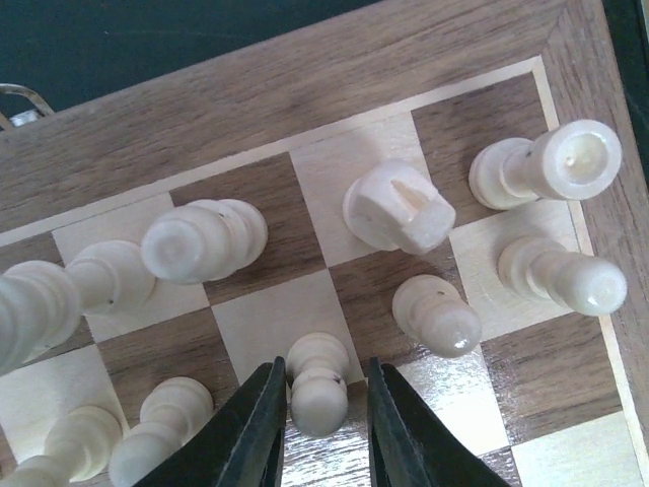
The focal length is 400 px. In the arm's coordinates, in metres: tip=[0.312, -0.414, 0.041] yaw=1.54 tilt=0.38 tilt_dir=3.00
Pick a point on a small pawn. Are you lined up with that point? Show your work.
Small pawn: at (431, 314)
Where the gripper would land: (329, 383)
Error right in the image ~ 0.018 m
Error up in the image ~ 0.022 m
Image right, in the arm's axes = (cos(yaw), sin(yaw)) = (cos(1.54), sin(1.54)) = (0.031, 1.000)
Image up, in the arm's axes = (-sin(yaw), cos(yaw)) = (-1.000, 0.031)
Move = error right * image right + error up * image up = 0.018 * (0.031, 1.000) + 0.022 * (-1.000, 0.031) = (-0.021, 0.019) m
New position = tip + move = (0.312, -0.414) + (-0.021, 0.019) = (0.291, -0.395) m
Distance to move = sqrt((-0.021)**2 + 0.019**2) = 0.028 m
Lined up (within 0.02 m)? 0.028 >= 0.02, so no
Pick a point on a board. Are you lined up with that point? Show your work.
Board: at (537, 401)
Where the gripper would land: (329, 383)
Error right in the image ~ 0.054 m
Error up in the image ~ -0.007 m
Image right, in the arm's axes = (cos(yaw), sin(yaw)) = (cos(1.54), sin(1.54)) = (0.031, 1.000)
Image up, in the arm's axes = (-sin(yaw), cos(yaw)) = (-1.000, 0.031)
Move = error right * image right + error up * image up = 0.054 * (0.031, 1.000) + (-0.007) * (-1.000, 0.031) = (0.009, 0.054) m
New position = tip + move = (0.312, -0.414) + (0.009, 0.054) = (0.321, -0.360) m
Distance to move = sqrt(0.009**2 + 0.054**2) = 0.055 m
Lined up (within 0.02 m)? 0.055 >= 0.02, so no
